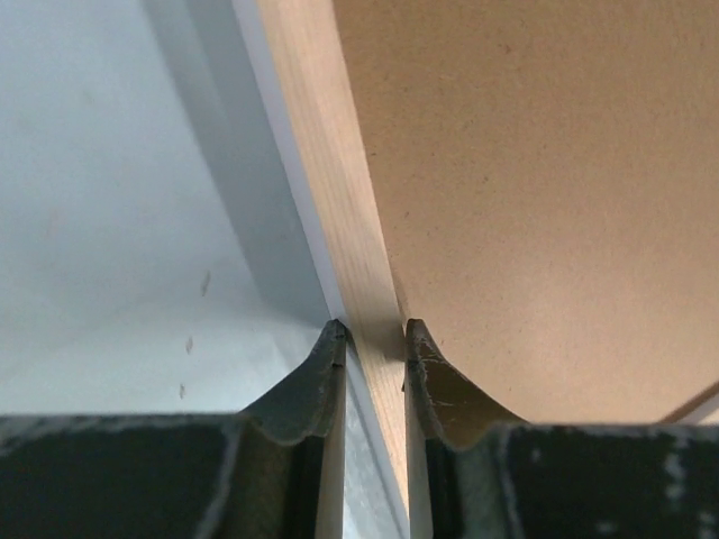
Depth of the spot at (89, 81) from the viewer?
Its depth is about 4.0 inches.

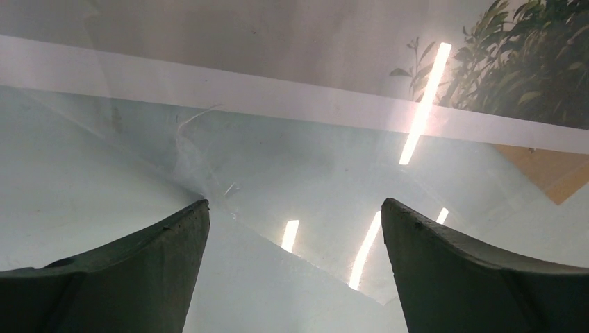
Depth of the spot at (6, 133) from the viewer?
Its depth is about 4.2 inches.

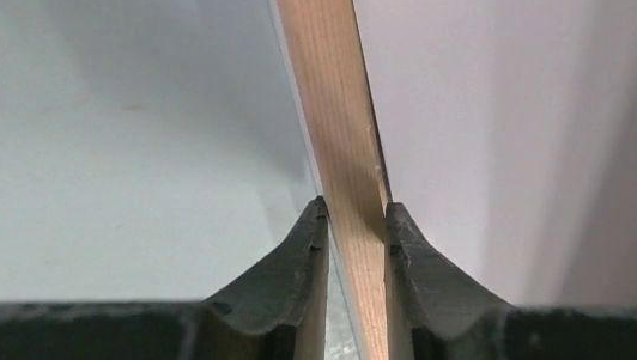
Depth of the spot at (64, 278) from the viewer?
Its depth is about 6.1 inches.

